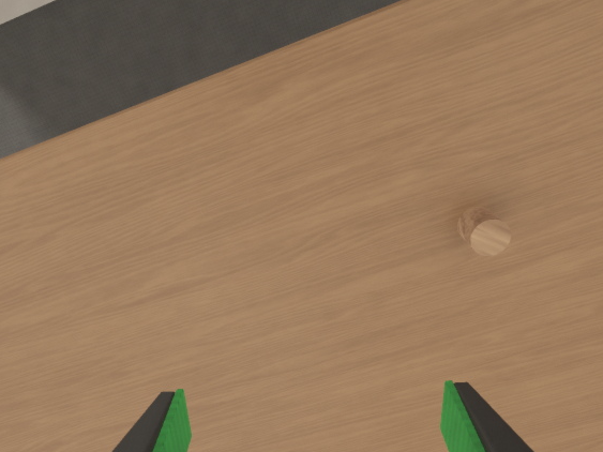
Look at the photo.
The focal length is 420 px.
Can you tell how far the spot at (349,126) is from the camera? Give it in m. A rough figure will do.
0.27 meters
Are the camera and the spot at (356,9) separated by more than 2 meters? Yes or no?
no
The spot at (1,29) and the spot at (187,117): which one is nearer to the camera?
the spot at (187,117)
